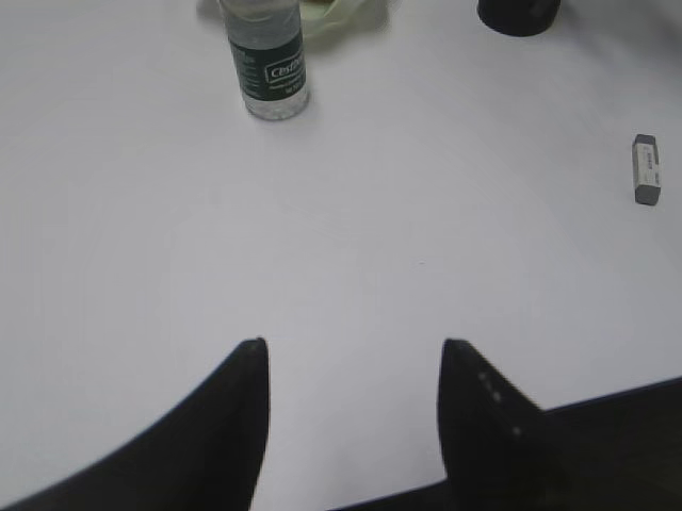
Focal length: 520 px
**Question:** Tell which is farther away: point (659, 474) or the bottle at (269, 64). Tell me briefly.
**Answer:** The bottle at (269, 64), it's more distant.

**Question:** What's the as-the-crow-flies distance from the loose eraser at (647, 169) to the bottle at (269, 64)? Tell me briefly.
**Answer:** About 30.9 centimetres, straight-line.

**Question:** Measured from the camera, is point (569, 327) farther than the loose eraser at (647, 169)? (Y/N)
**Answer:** N

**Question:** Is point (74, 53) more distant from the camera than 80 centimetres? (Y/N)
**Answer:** N

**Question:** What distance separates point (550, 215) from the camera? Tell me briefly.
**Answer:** I'd say 40.7 centimetres.

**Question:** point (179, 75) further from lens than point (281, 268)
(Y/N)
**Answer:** Y

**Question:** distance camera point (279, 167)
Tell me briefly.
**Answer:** Looks like 43.5 centimetres.

